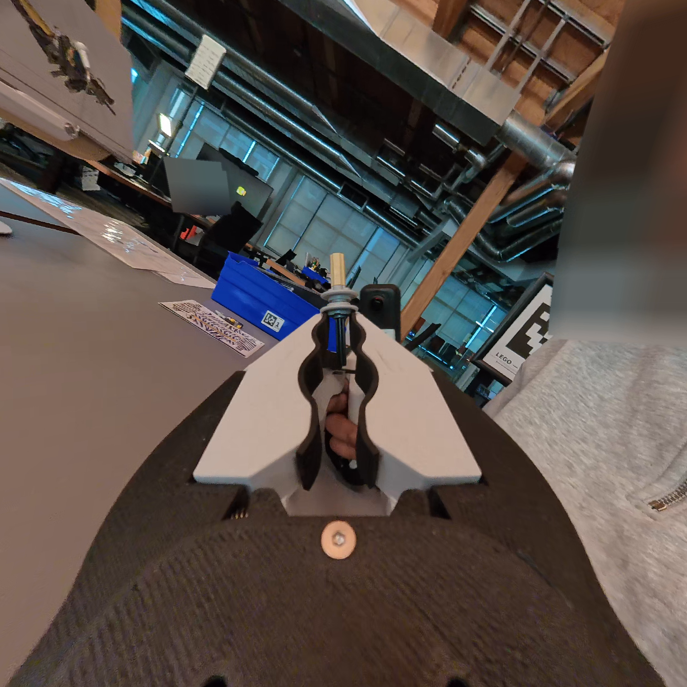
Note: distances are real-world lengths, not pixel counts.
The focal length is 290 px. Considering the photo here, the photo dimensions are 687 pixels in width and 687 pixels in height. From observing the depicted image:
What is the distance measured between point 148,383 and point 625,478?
1.211 feet

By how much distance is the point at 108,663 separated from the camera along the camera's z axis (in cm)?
3.8

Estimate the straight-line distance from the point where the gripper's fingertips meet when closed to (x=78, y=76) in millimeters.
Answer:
423

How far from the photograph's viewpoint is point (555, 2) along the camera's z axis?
81.52 inches

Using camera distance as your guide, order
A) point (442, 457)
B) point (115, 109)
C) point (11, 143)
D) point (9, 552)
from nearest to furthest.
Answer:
1. point (442, 457)
2. point (9, 552)
3. point (115, 109)
4. point (11, 143)

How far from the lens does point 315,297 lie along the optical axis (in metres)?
0.638

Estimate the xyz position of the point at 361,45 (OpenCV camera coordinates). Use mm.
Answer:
(149, -2416, 2335)

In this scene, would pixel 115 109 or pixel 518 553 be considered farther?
pixel 115 109

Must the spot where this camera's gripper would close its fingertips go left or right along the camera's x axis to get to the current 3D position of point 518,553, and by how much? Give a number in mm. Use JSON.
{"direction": "right", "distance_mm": 31}

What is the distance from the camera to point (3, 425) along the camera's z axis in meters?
0.152

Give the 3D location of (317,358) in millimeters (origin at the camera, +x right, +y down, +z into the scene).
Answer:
(-9, 5, 102)

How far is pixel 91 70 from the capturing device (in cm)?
32.2

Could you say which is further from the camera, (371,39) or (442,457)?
(371,39)

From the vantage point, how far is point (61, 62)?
0.290m

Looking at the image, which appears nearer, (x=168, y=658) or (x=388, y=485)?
(x=168, y=658)

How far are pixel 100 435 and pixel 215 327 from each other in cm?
29.4

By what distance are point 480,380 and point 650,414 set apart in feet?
15.399

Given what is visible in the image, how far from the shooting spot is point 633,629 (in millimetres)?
149

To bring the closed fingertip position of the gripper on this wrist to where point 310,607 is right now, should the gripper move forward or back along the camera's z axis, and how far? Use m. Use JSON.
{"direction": "back", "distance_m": 0.110}

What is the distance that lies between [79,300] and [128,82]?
29.9 centimetres

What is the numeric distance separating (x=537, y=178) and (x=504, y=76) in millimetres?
1170

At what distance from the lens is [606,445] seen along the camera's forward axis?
21.9 cm

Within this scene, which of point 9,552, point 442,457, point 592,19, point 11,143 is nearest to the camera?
point 442,457

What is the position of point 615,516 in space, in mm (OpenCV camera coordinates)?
(176, 112, 186)

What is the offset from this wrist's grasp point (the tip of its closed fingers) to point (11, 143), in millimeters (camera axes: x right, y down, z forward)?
(-4460, -2679, 3725)

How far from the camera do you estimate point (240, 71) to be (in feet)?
14.740

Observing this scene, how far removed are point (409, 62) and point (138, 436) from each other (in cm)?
309.3
